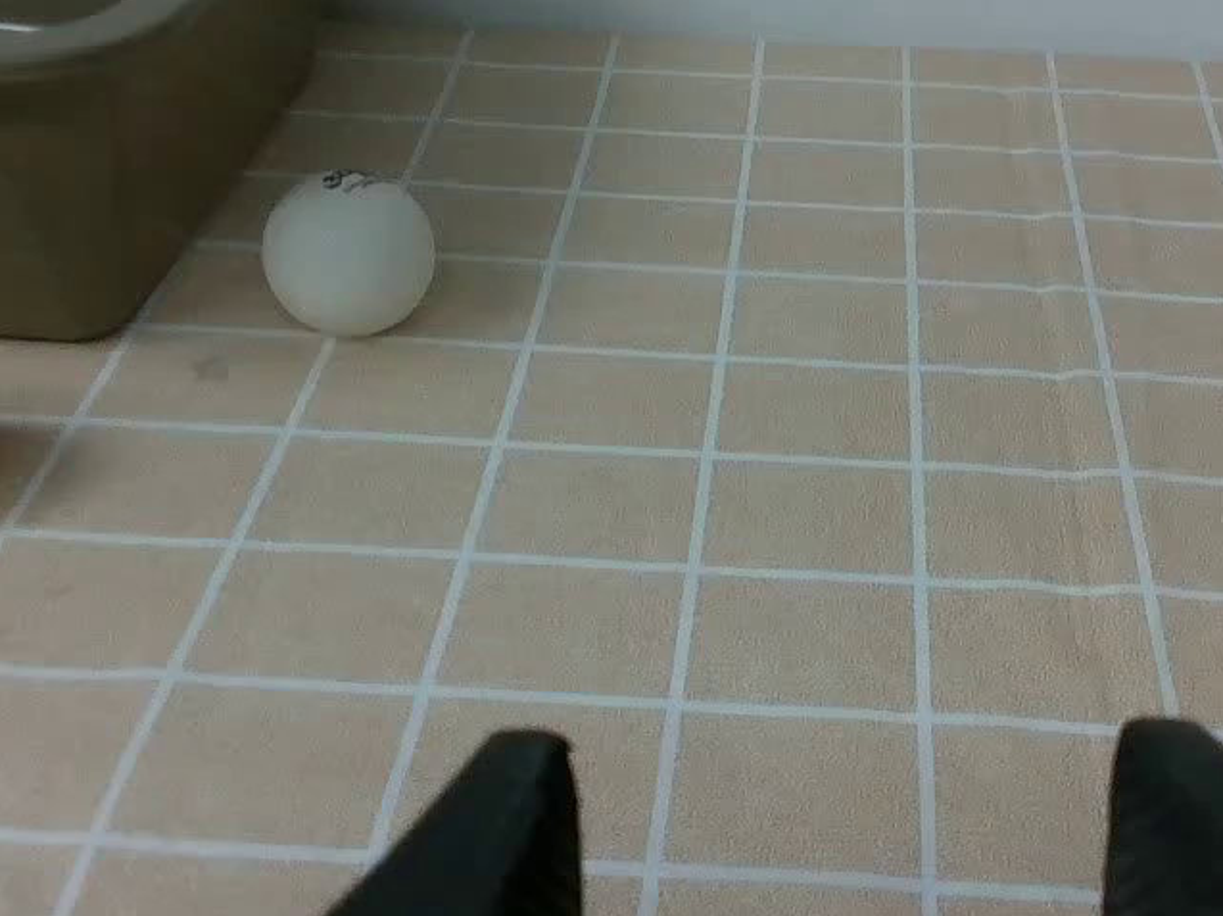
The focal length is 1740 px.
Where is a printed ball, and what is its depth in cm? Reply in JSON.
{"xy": [344, 227], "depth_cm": 40.7}
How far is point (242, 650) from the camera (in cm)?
34.1
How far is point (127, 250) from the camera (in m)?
0.41
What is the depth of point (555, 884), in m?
0.10
